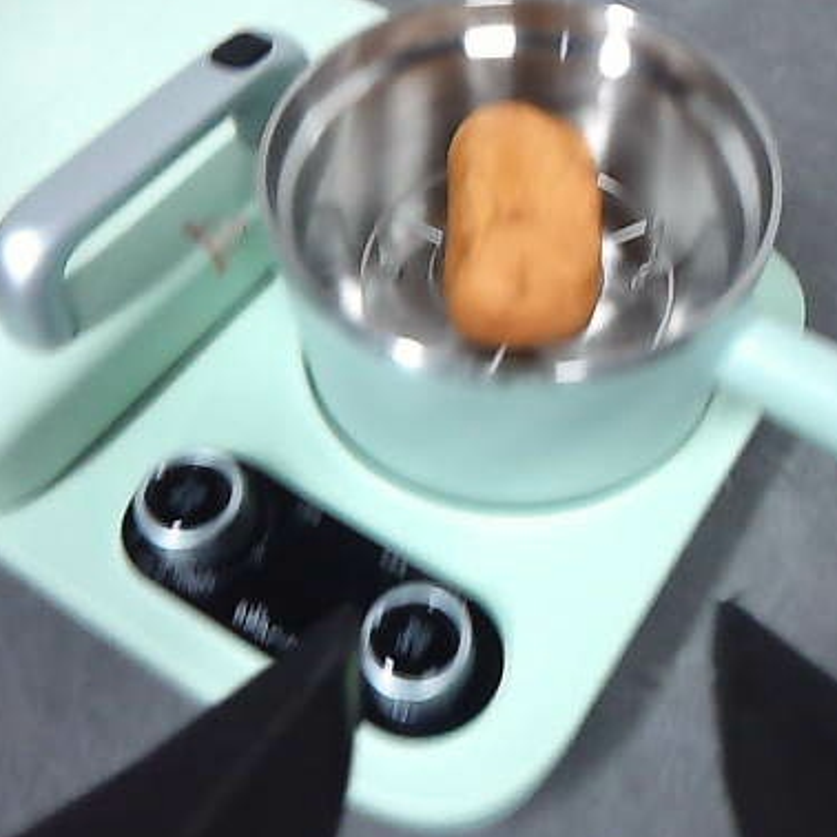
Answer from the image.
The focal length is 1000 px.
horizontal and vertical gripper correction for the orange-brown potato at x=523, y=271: Left 0.004 metres / up 0.002 metres
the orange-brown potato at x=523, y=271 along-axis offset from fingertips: 0.179 metres
